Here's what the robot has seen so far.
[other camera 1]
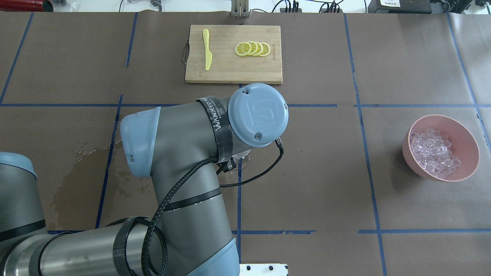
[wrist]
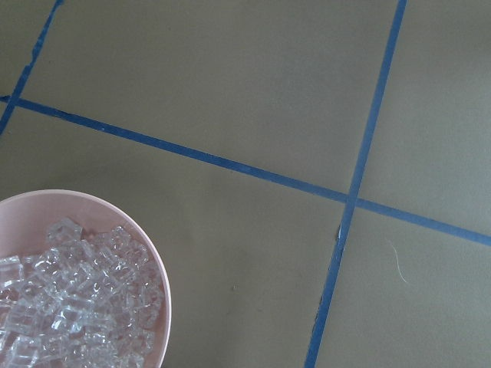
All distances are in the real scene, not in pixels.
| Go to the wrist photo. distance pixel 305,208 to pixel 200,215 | 115 millimetres |
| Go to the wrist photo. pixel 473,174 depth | 390 millimetres |
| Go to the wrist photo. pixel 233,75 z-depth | 414 millimetres |
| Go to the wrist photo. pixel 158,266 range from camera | 288 millimetres |
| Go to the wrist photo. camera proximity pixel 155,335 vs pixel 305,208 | Pixel 155,335 |
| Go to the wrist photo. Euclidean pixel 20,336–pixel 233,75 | 338 millimetres |
